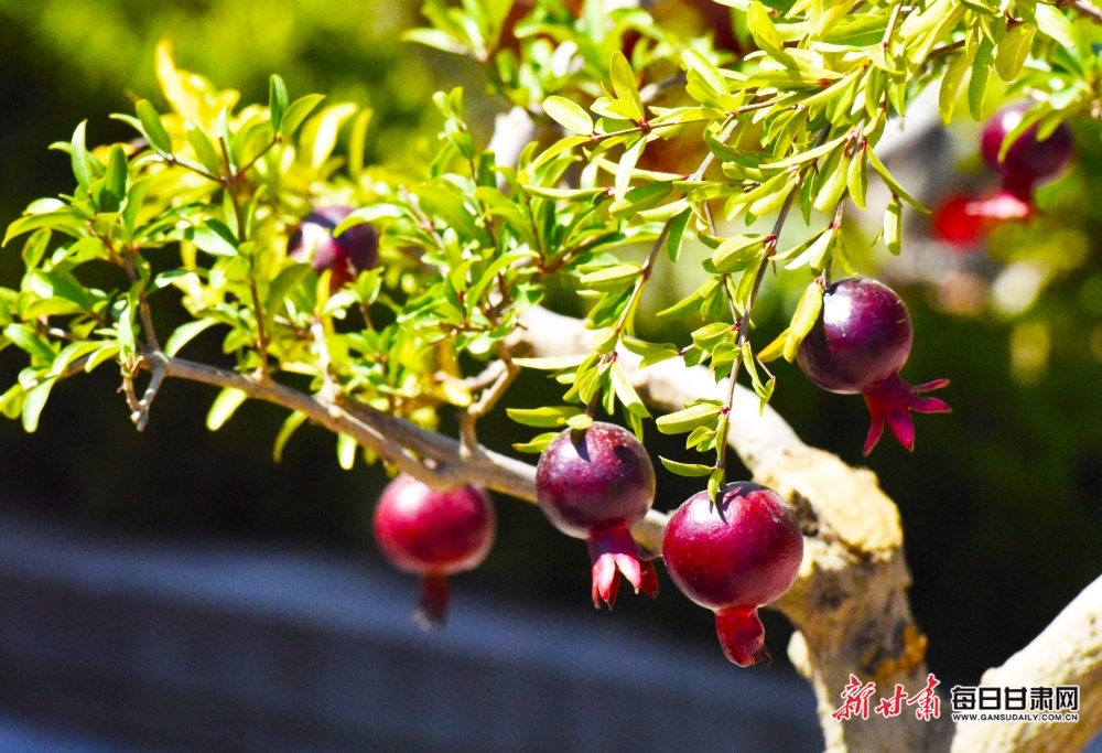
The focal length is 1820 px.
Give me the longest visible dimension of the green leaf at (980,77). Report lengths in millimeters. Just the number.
25
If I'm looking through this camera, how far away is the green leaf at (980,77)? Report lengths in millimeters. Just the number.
556
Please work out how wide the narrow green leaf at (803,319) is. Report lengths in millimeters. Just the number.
7
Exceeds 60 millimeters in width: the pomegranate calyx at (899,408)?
No
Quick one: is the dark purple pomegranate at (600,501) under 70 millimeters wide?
Yes
